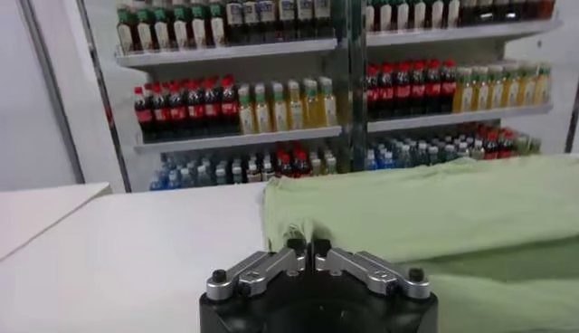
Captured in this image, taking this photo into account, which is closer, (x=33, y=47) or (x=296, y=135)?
(x=296, y=135)

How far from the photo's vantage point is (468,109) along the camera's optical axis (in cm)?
133.9

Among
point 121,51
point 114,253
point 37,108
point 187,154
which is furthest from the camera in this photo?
point 37,108

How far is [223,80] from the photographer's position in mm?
1336

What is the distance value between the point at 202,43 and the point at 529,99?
147.8 centimetres

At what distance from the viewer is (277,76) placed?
1.55 metres

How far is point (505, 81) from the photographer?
132.3 cm

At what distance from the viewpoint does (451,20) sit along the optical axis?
49.85 inches

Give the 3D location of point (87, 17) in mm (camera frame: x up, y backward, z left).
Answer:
(548, -1056, 723)

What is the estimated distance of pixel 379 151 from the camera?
1437mm

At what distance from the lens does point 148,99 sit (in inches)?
49.26

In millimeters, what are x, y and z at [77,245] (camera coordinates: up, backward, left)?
(-89, -356, 256)

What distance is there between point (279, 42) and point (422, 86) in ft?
2.14

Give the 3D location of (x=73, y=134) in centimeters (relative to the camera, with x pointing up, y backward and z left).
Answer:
(24.4, -195.3, 142.6)

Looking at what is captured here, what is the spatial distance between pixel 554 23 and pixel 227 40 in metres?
1.40

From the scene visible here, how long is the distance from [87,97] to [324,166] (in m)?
1.62

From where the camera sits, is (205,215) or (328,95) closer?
(205,215)

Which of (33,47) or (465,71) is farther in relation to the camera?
(33,47)

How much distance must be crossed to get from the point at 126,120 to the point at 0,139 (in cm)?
120.7

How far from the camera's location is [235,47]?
1.20 meters

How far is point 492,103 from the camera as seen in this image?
134.3 cm

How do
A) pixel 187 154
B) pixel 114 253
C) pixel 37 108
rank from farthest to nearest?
1. pixel 37 108
2. pixel 187 154
3. pixel 114 253

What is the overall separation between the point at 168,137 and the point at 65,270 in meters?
1.05
